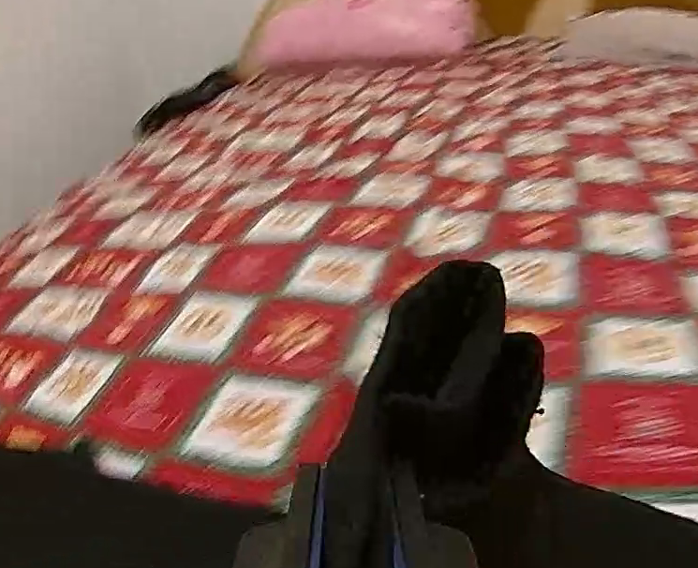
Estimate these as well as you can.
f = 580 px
| estimated depth of the spot at pixel [618, 238] | 20 inches |
| the spot at pixel [616, 10] camera distance | 57 inches |
| the spot at pixel [439, 166] z distance from camera | 30 inches |
